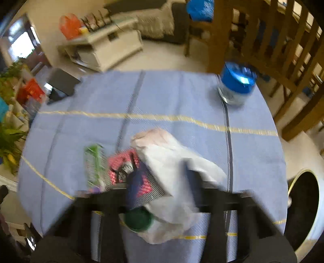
Operator: Along the viewing direction, how far away is the point at x=149, y=92 (cm)?
Robot: 22.5 centimeters
Operator: Please compute the straight-line distance between the point at x=181, y=158 and the crumpled white bag at pixel x=172, y=172. Measure in cm.
Robot: 1.6 centimeters
Operator: Find the depth of the point at x=248, y=181. Measure in cm.
Robot: 13.9 centimeters
